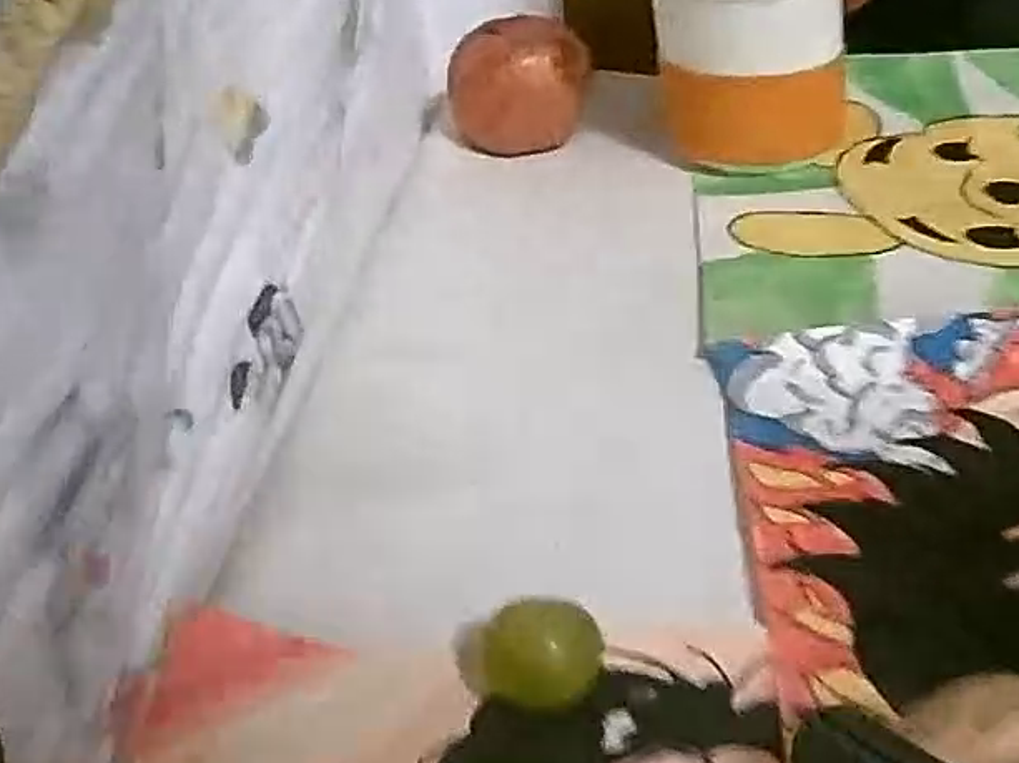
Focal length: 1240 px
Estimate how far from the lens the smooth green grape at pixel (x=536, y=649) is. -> 25.6 cm.
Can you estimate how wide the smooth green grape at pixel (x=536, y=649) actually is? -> 2.7 cm.
